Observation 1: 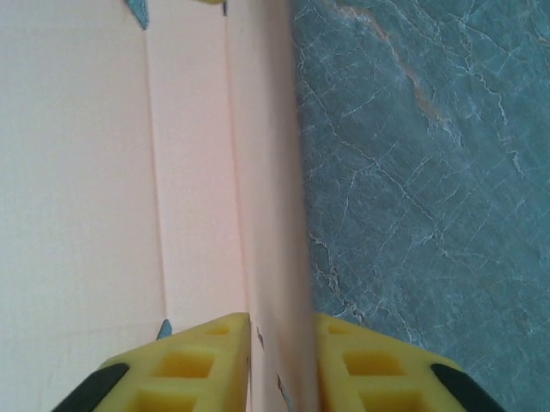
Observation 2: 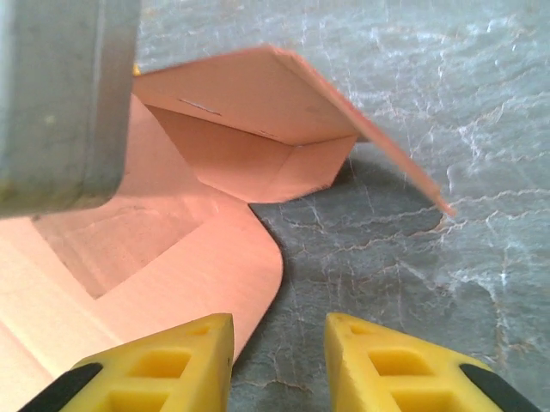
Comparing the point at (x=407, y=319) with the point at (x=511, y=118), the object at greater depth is the point at (x=511, y=118).
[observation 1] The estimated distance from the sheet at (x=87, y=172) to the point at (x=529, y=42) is twenty-five centimetres.
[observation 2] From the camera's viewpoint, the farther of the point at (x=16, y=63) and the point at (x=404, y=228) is the point at (x=404, y=228).
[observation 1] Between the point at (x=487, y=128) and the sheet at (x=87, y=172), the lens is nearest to the sheet at (x=87, y=172).
